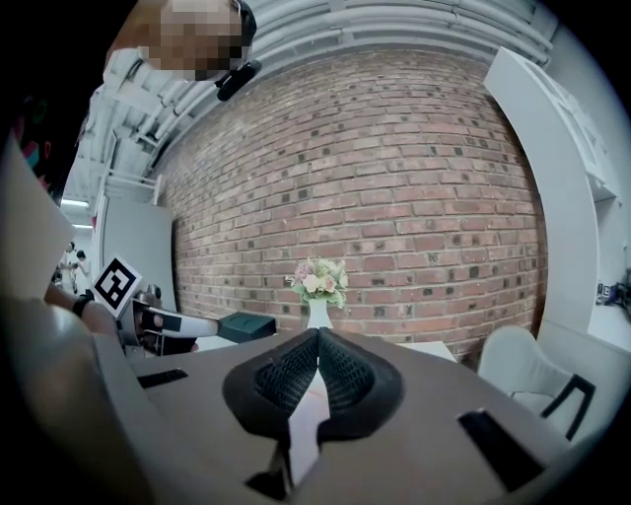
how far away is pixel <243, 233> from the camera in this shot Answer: Roughly 69.1 centimetres.
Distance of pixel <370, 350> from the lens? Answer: Roughly 7.3 centimetres.
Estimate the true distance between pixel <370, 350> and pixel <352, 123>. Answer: Roughly 79.1 centimetres.
